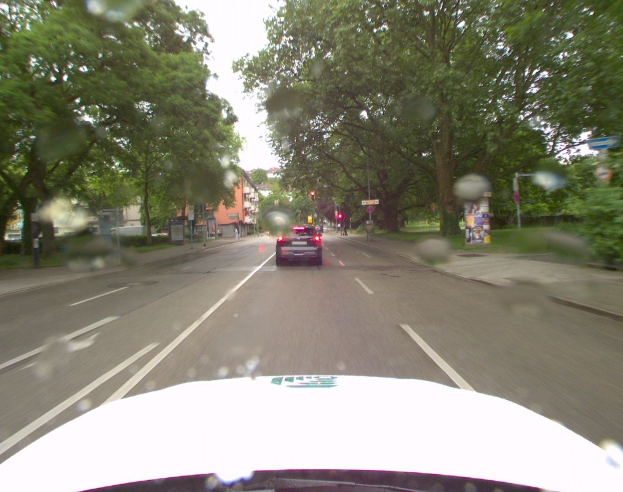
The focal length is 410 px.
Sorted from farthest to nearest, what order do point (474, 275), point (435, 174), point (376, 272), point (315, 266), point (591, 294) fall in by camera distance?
1. point (435, 174)
2. point (315, 266)
3. point (376, 272)
4. point (474, 275)
5. point (591, 294)

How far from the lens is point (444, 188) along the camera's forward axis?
94.3 feet

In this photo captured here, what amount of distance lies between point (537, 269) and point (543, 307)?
5360 mm

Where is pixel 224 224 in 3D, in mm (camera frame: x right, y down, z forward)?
(-15391, -3696, 71081)

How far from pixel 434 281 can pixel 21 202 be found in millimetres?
23825

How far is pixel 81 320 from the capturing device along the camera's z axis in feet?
23.3

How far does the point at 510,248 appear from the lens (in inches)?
762

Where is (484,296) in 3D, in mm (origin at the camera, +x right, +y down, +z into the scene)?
(3577, 1010, 8714)

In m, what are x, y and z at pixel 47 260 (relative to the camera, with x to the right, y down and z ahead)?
(-13.32, 0.72, 20.21)

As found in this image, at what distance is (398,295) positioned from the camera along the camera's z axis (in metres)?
8.96

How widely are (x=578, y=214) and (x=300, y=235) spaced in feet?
28.3

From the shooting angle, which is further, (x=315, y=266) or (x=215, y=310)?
(x=315, y=266)

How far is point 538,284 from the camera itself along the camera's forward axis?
9.26m

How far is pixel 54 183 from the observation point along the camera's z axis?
24737mm

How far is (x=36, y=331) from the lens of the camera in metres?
6.55

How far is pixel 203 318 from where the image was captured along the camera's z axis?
6935 mm

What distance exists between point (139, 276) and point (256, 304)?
8.03 m

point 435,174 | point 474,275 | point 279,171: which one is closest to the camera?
point 474,275

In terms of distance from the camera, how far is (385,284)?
10740 millimetres

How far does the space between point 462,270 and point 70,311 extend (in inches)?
439

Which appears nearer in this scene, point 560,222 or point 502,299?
point 502,299

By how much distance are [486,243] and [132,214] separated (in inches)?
2504

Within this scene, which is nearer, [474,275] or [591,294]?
[591,294]
